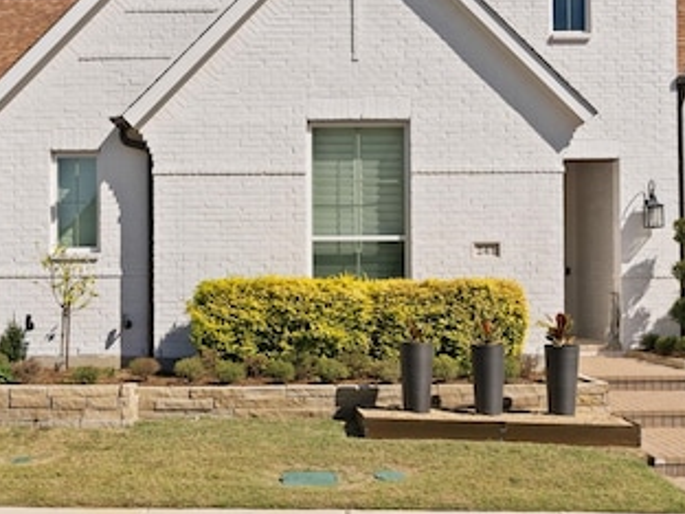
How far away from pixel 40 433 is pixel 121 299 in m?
3.97

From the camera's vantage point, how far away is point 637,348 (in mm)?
14219

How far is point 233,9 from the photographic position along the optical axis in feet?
38.3

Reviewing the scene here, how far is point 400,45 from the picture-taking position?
11.9 meters

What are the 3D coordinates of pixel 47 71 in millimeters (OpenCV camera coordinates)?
(-4759, -2982, 12699)

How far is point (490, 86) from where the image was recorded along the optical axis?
11870mm

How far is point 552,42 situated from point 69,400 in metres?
10.3

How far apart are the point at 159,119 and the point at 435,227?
14.2 ft

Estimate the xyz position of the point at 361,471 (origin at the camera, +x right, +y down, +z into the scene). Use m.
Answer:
(0.16, 2.02, 7.62)

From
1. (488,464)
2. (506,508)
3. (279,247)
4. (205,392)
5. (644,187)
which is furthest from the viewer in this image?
(644,187)

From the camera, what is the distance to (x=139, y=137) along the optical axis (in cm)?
1183

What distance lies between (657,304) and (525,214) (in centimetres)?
423

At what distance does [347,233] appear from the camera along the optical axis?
11945mm

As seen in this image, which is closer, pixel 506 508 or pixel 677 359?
pixel 506 508

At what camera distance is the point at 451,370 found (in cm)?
1012

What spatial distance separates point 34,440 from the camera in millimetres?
8557

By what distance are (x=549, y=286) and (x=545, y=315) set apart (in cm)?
42

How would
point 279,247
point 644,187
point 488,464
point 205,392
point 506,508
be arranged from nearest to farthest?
point 506,508 < point 488,464 < point 205,392 < point 279,247 < point 644,187

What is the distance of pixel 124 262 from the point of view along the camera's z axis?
41.3 feet

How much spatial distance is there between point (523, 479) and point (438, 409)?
2.18m

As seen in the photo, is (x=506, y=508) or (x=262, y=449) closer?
(x=506, y=508)

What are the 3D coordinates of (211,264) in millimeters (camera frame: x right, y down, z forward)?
(-1927, 115, 11705)
